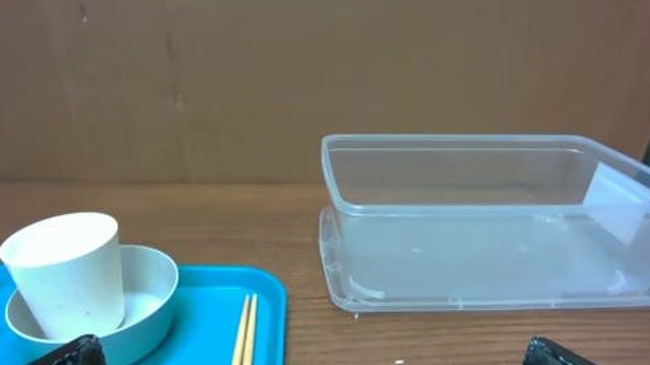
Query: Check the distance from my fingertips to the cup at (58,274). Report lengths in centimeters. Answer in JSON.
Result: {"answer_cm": 25.8}
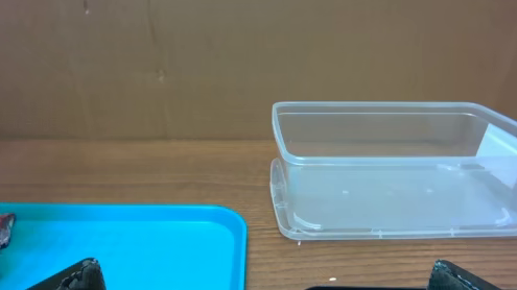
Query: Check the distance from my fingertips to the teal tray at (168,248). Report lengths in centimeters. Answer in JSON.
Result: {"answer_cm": 30.0}
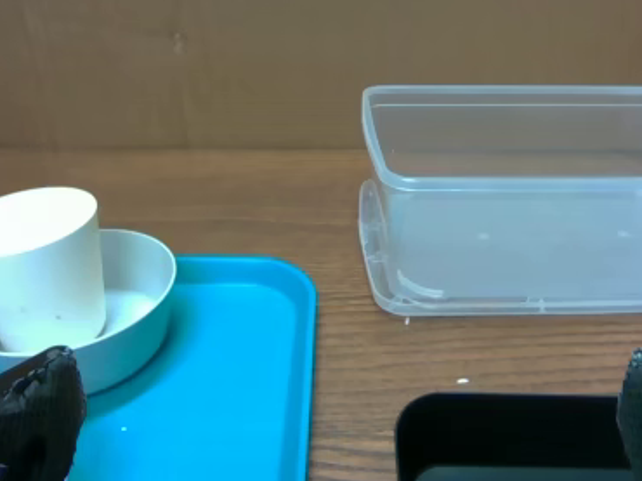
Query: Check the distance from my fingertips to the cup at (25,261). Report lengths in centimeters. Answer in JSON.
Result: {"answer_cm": 25.5}
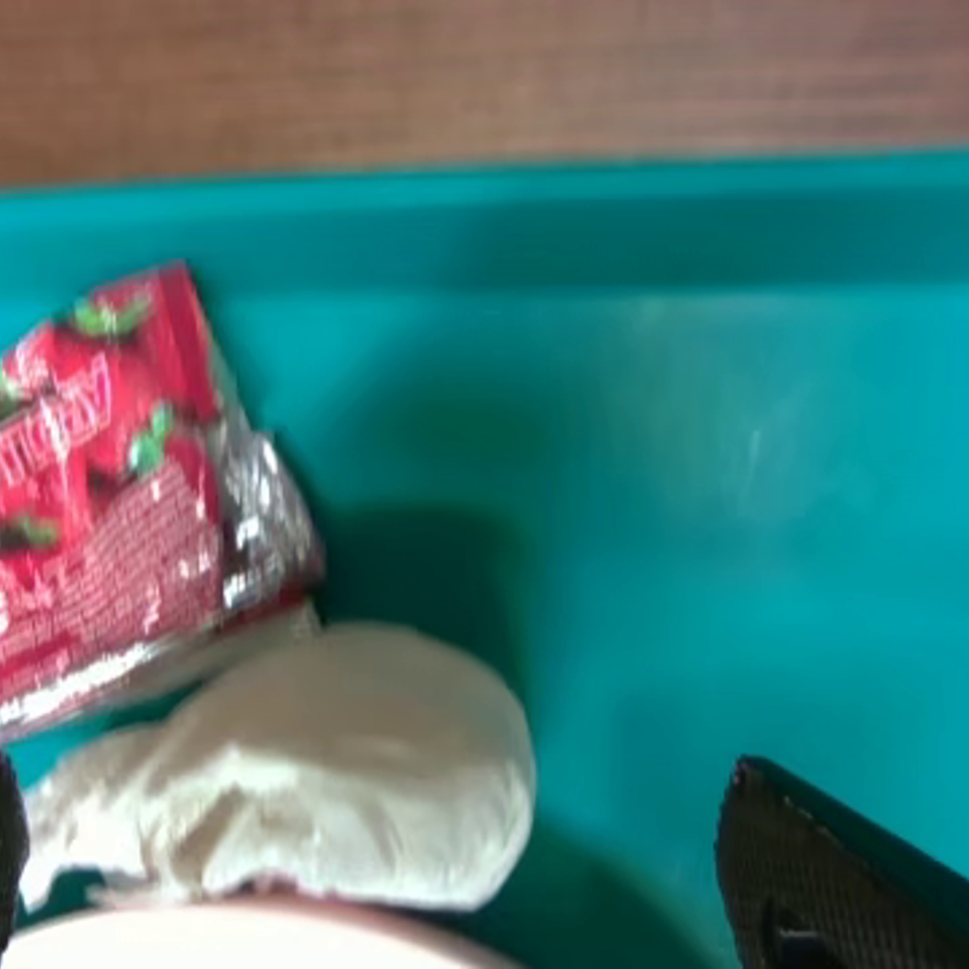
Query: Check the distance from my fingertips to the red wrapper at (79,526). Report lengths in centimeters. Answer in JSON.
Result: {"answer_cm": 7.0}
